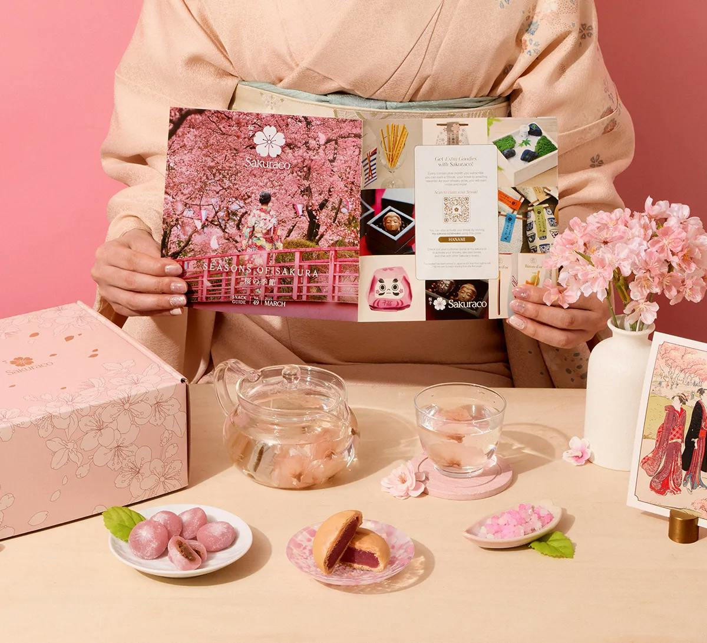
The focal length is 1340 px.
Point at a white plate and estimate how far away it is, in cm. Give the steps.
Position in the image: (165, 561)
Endpoints: (115, 555), (252, 535)
Apparent size = √((252 - 115)² + (555 - 535)²) = 138 px
Real size ≈ 11.3 cm
Distance from the camera = focal length · real size / apparent size = 1340 · 11.3 / 138 = 109.7 cm
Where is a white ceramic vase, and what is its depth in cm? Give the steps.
Position in the image: (615, 394)
Endpoints: (607, 468), (623, 317)
Apparent size = √((623 - 607)² + (468 - 317)²) = 152 px
Real size ≈ 14.1 cm
Distance from the camera = focal length · real size / apparent size = 1340 · 14.1 / 152 = 124.3 cm
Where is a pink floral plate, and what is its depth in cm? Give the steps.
Position in the image: (346, 571)
Endpoints: (287, 557), (413, 553)
Apparent size = √((413 - 287)² + (557 - 553)²) = 126 px
Real size ≈ 10.3 cm
Distance from the camera = focal length · real size / apparent size = 1340 · 10.3 / 126 = 109.5 cm
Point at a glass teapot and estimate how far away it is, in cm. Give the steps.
Position in the image: (287, 423)
Endpoints: (213, 381), (352, 459)
Apparent size = √((352 - 213)² + (459 - 381)²) = 159 px
Real size ≈ 14.3 cm
Distance from the camera = focal length · real size / apparent size = 1340 · 14.3 / 159 = 120.5 cm
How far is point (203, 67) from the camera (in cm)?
159.1
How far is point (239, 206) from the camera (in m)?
1.402
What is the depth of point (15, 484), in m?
1.117
